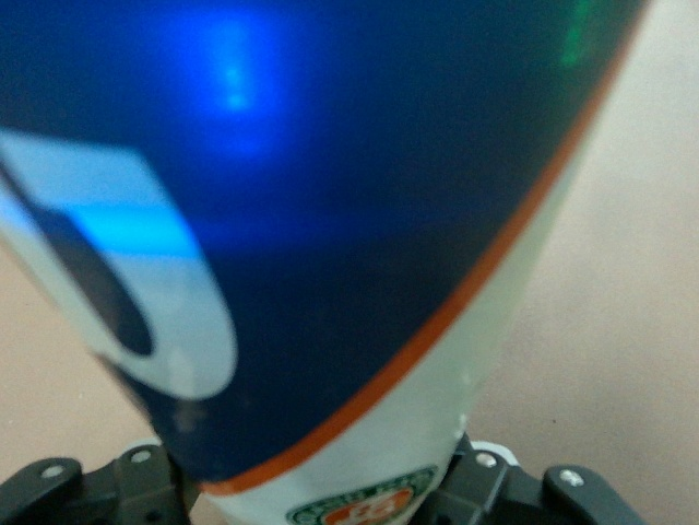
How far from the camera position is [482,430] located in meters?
0.200

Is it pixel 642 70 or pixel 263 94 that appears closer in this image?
pixel 263 94

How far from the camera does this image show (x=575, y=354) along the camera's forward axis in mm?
228

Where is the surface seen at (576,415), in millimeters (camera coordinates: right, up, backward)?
(110, -73, -206)

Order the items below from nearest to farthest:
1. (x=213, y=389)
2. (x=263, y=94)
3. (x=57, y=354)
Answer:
(x=263, y=94) < (x=213, y=389) < (x=57, y=354)

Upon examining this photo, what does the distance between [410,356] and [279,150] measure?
4.2 centimetres

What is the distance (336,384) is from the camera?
71 millimetres

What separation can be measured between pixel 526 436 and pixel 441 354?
0.148 m

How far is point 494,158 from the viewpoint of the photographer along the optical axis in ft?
0.216

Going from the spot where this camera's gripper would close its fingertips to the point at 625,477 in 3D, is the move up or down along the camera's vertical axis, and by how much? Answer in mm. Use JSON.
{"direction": "down", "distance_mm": 32}

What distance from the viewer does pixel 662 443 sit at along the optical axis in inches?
7.81

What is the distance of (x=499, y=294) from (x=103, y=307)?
196 mm

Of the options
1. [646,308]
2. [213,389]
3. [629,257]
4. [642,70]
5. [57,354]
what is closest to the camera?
[213,389]

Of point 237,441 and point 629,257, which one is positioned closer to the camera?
point 237,441

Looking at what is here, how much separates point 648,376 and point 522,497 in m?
0.163

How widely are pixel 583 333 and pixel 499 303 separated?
0.058 meters

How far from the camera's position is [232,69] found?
1.93 inches

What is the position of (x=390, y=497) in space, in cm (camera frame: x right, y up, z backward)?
(0.8, -4.9, -8.9)

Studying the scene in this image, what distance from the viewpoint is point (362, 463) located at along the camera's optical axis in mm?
79

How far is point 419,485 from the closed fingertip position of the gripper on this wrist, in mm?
76

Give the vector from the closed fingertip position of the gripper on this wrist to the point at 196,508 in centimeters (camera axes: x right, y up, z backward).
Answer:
(-5.6, -3.9, -1.3)

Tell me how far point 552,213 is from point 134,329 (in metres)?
0.264

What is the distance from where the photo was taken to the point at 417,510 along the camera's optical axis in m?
0.090

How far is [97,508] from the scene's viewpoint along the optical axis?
0.101m

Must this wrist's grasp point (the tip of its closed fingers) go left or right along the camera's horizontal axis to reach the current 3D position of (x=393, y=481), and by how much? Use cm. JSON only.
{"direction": "right", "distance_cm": 1.9}

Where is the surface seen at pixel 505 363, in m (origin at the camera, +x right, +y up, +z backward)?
(0.081, -0.051, -0.224)

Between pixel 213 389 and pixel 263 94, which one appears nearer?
pixel 263 94
